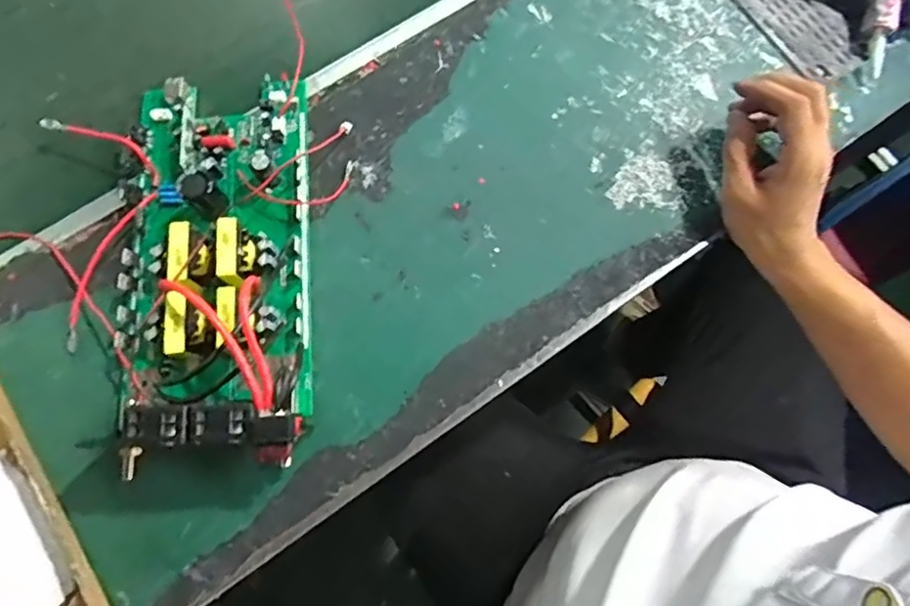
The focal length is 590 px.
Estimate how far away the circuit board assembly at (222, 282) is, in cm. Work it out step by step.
Endpoints: (267, 77), (273, 463)
Physical span: about 27.1 cm
Span in pixels = sqrt((273 - 267)^2 + (463 - 77)^2) = 386 px
Depth = focal length * physical span / span in pixels = 590 * 27.1 / 386 = 41.4 cm
